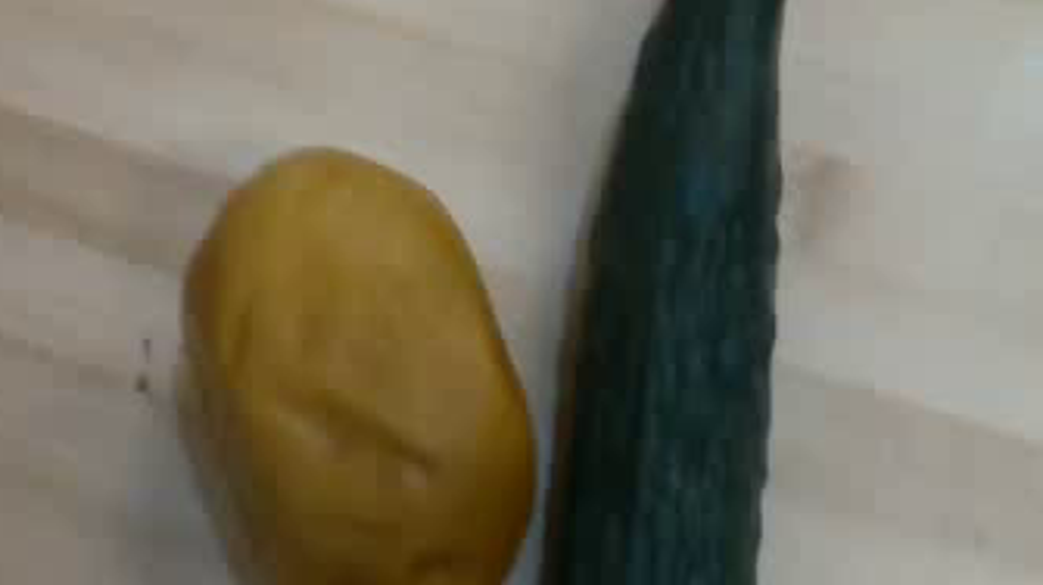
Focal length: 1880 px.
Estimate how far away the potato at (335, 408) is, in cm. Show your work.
True span ~ 5.5 cm
Edges: (212, 453), (505, 347)
Apparent span = sqrt((505 - 212)**2 + (453 - 347)**2) = 312 px
Depth = focal length * true span / apparent span = 1880 * 5.5 / 312 = 33.1 cm
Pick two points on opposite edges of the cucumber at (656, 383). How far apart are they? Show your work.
True span ~ 3.7 cm
Edges: (566, 378), (768, 391)
Apparent span = sqrt((768 - 566)**2 + (391 - 378)**2) = 202 px
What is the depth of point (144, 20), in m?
0.405
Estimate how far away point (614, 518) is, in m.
0.319
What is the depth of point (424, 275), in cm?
32.1
